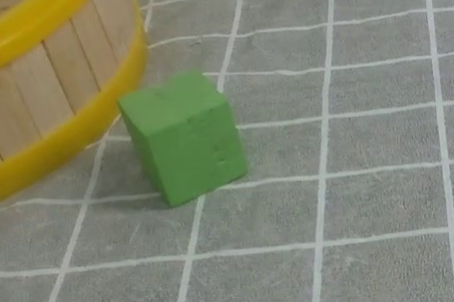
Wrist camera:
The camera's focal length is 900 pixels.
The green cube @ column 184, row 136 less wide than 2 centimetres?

nope

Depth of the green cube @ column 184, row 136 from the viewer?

34.1 centimetres

